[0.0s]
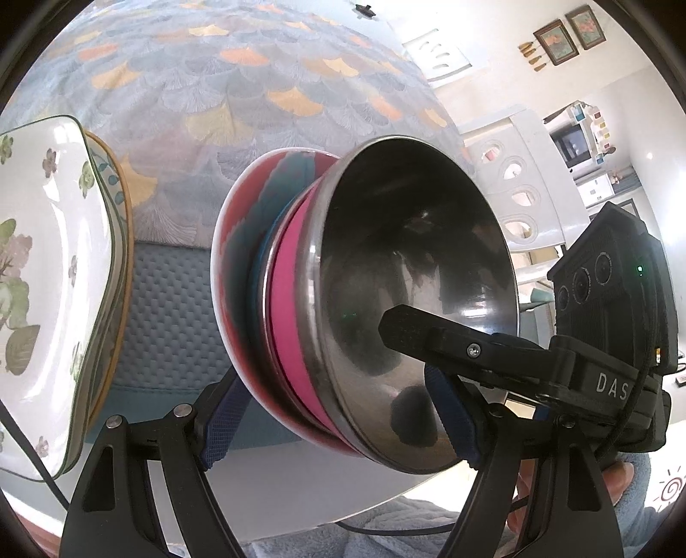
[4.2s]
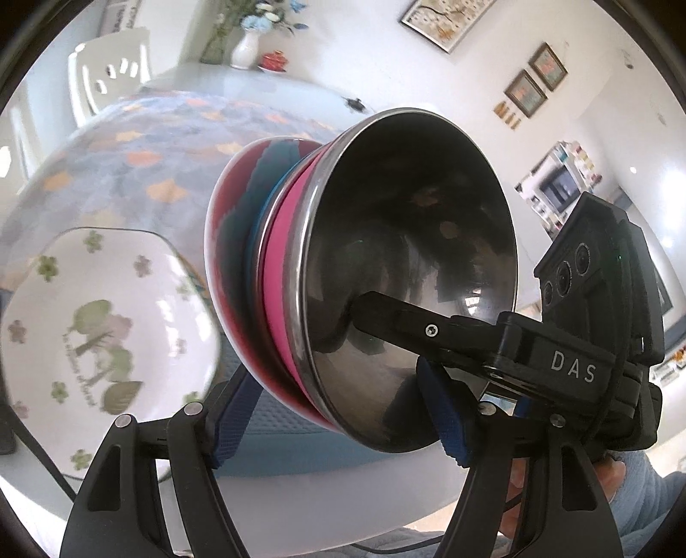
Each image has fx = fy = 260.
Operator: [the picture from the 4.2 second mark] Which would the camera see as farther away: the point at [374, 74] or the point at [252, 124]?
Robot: point at [374, 74]
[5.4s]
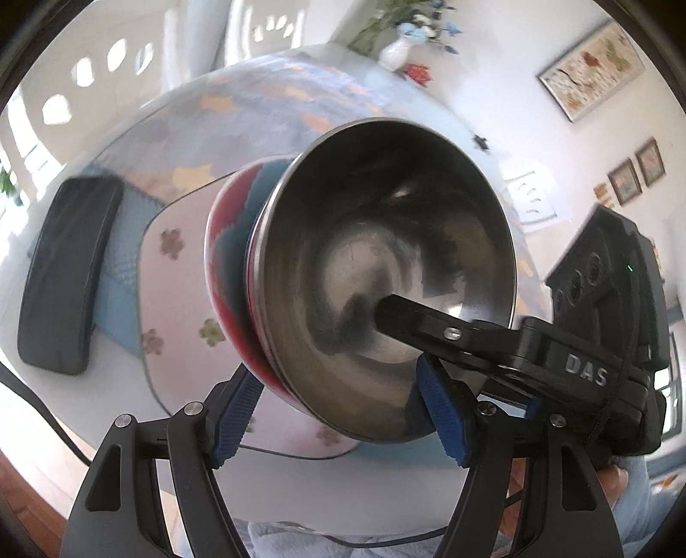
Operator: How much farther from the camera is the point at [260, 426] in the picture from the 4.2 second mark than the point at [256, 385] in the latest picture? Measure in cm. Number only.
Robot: 8
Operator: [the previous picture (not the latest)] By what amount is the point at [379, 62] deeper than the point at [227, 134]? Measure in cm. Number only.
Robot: 40
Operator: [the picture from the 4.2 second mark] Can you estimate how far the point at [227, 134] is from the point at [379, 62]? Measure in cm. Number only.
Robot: 81
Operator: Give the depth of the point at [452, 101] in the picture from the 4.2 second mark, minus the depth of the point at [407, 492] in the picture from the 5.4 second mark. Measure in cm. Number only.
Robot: 72
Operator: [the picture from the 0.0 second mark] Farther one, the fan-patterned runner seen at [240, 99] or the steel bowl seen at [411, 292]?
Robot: fan-patterned runner
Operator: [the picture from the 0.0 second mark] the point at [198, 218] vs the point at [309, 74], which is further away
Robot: point at [309, 74]
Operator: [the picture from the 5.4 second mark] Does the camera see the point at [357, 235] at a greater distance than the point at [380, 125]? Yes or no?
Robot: Yes
